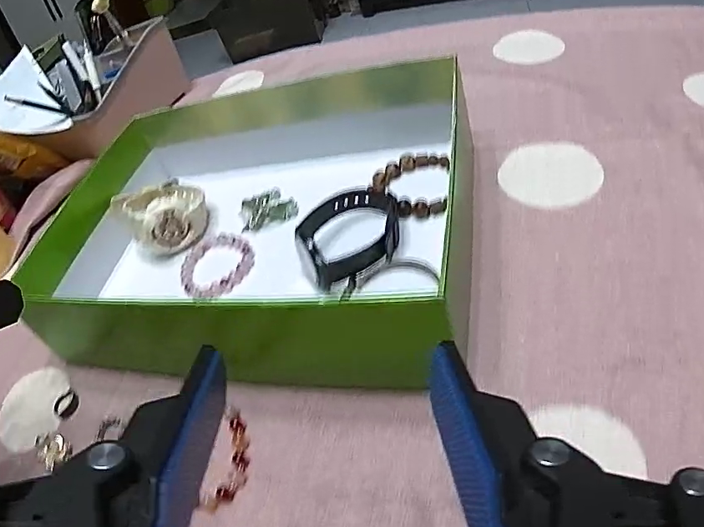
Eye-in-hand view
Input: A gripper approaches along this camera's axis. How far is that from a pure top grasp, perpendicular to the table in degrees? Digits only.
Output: 46
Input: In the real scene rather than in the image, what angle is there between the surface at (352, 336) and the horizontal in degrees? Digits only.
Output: 90
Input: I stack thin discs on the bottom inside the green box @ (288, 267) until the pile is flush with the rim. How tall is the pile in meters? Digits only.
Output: 0.073
